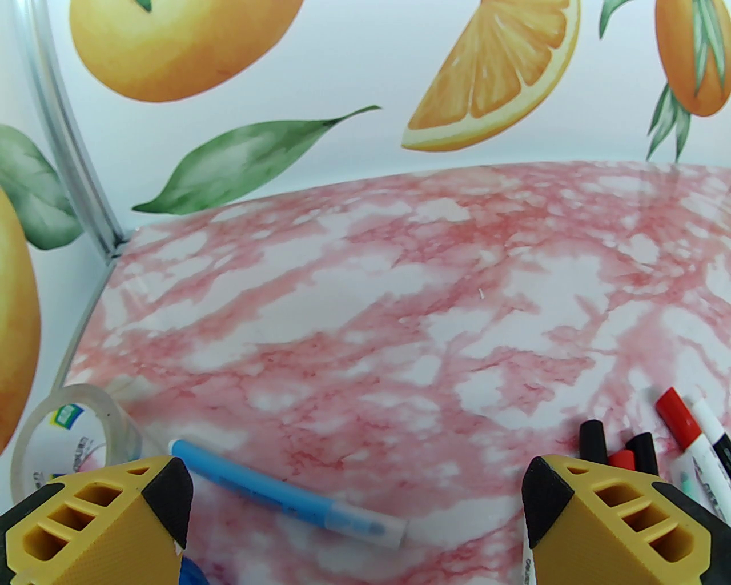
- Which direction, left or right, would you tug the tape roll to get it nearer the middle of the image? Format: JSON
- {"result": "right"}
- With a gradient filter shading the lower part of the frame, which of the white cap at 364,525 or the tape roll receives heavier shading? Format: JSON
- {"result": "the white cap"}
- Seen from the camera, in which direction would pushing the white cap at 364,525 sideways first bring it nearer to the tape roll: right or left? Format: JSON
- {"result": "left"}
